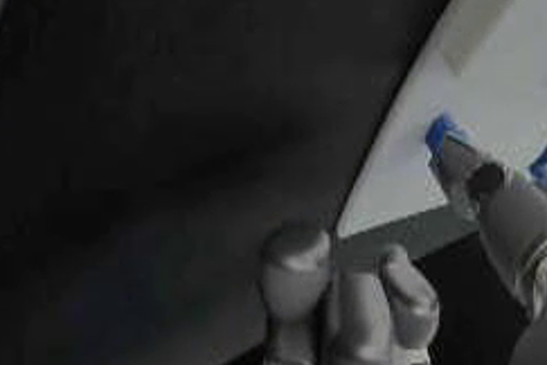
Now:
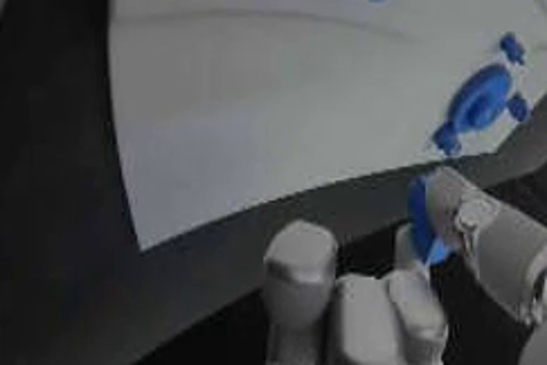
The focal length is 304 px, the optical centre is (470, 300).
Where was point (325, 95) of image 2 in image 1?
[490, 140]
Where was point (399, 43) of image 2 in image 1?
[541, 109]
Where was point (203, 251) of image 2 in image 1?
[357, 247]
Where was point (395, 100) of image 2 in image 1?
[520, 143]
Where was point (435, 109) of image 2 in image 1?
[538, 148]
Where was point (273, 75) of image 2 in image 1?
[474, 126]
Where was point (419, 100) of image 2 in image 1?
[532, 143]
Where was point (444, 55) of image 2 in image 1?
out of view
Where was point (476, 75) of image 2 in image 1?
out of view
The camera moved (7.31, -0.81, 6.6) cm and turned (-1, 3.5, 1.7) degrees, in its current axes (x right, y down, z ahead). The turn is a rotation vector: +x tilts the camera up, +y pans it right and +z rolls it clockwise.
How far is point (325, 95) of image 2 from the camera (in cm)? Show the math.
Same point in image 1: (490, 140)
Lens distortion: too large to triangulate
Depth: about 13.2 cm
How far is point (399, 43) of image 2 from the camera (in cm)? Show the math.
Same point in image 1: (541, 109)
Lens distortion: too large to triangulate
Depth: about 13.6 cm
